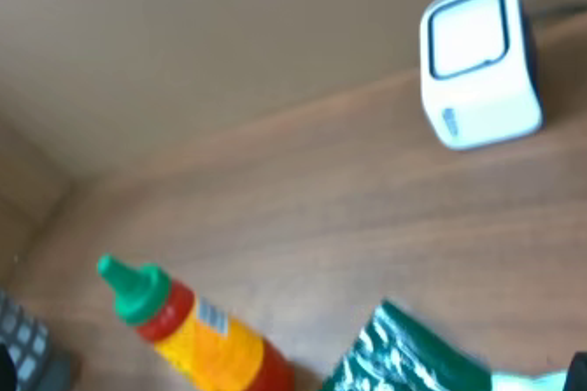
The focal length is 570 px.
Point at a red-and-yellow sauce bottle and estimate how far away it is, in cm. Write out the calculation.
Pixel: (198, 342)
Opposite edges: (171, 365), (213, 306)
Size in the image = sqrt((213 - 171)**2 + (365 - 306)**2) = 72 px
True size ~ 4.9 cm
Distance = focal length * true size / size in the image = 570 * 4.9 / 72 = 38.8 cm
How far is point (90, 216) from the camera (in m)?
0.929
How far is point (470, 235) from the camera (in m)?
0.445
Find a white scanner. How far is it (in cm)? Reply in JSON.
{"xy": [486, 65], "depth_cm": 47.2}
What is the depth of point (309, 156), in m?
0.663
